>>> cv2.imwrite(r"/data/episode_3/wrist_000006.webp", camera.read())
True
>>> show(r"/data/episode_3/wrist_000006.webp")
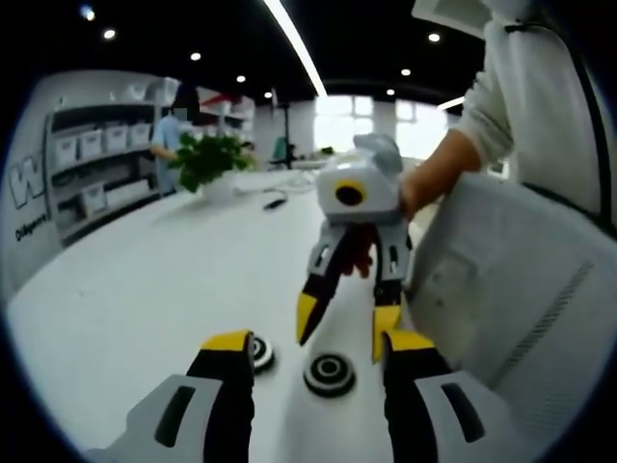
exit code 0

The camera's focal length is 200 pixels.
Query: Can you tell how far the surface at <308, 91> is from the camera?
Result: 172.7 in
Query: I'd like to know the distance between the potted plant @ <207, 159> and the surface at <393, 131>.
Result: 198.8 in
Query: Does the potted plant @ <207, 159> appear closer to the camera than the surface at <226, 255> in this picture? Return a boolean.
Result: false
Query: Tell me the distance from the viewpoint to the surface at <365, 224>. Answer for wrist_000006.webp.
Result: 8.0 in
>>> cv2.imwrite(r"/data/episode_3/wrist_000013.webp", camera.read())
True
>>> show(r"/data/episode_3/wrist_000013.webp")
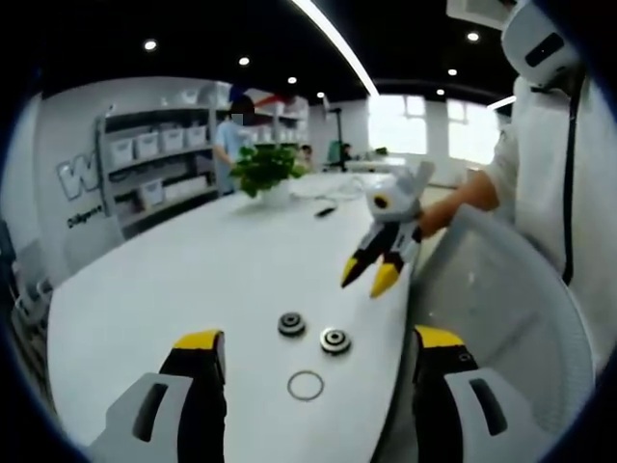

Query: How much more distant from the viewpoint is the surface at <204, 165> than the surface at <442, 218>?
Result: 90.7 in
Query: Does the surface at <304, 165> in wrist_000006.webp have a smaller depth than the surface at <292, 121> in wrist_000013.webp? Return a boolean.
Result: true
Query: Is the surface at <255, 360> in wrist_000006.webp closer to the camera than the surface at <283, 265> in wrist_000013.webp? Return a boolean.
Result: true
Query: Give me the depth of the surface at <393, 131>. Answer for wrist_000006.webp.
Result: 173.4 in
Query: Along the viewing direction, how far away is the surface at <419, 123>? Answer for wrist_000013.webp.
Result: 157.1 in
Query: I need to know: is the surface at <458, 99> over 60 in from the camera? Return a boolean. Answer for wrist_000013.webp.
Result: true
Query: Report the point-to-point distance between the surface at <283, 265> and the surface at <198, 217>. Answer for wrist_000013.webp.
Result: 28.0 in
